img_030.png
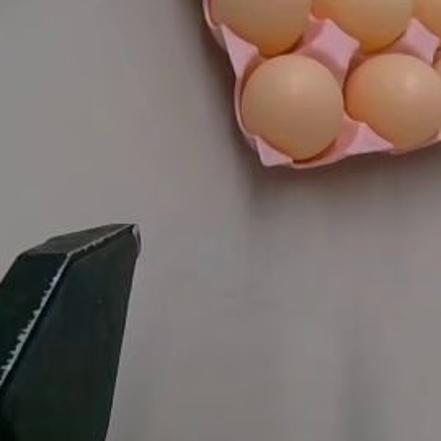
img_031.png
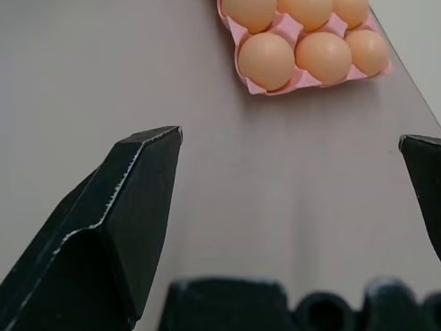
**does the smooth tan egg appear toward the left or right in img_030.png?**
right

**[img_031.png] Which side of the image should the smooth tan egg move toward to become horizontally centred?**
left

